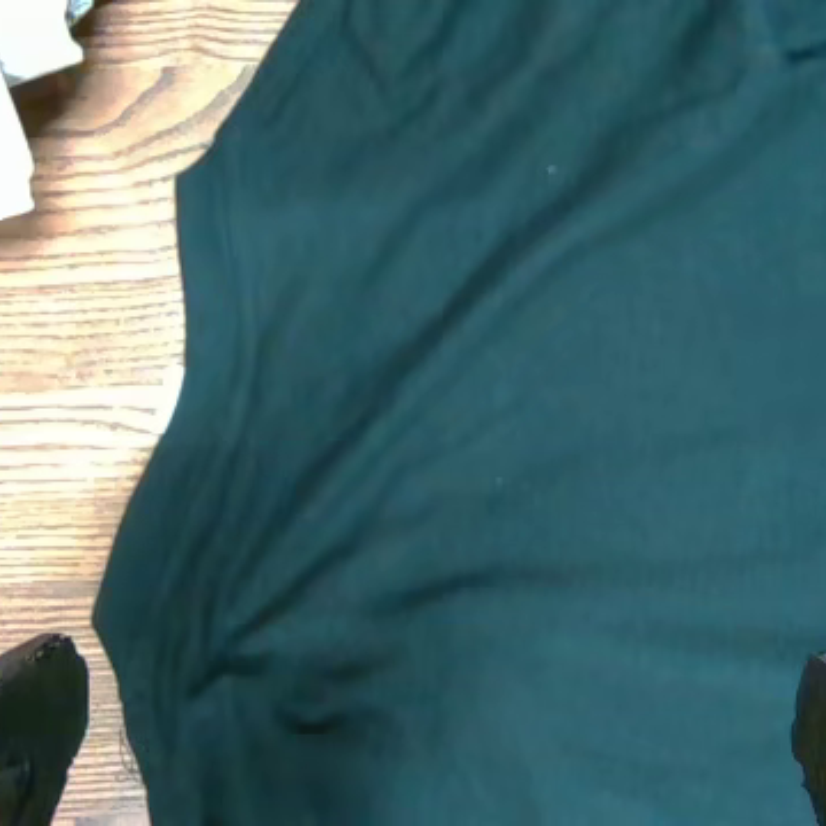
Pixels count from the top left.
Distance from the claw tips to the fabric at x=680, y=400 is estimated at nine inches.
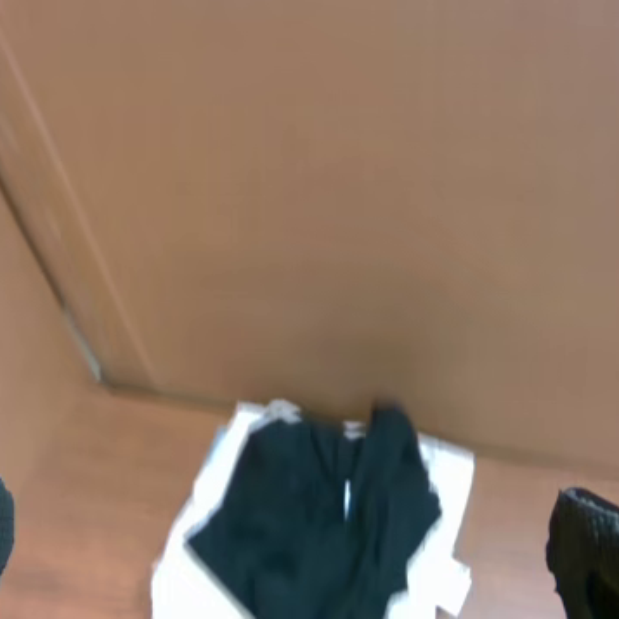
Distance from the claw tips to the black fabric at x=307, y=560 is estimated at seventeen inches.
